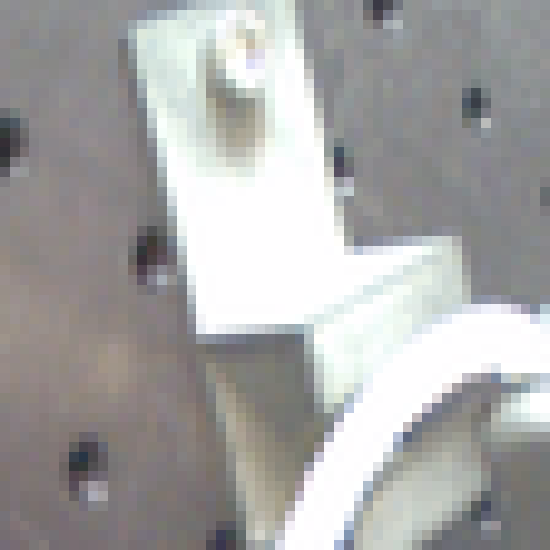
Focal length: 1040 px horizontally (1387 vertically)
Prompt: Now find how far the surface at column 103, row 397 is from the clip seen at column 279, row 220.
Response: 32 millimetres.

Prompt: i need the depth for the surface at column 181, row 122
Response: 140 millimetres.

Prompt: What depth does the camera see the clip seen at column 279, row 220 at?
Response: 148 millimetres.

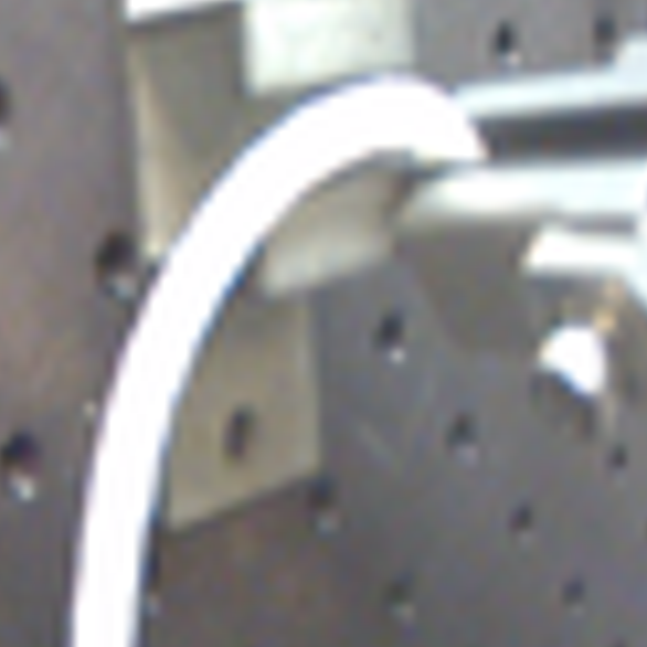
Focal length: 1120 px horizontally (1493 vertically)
Prompt: Now find how far the surface at column 323, row 132 is from the surface at column 37, row 429.
Response: 47 millimetres.

Prompt: i need the depth for the surface at column 47, row 323
Response: 137 millimetres.

Prompt: What depth does the camera see the surface at column 249, row 461 at?
Response: 158 millimetres.

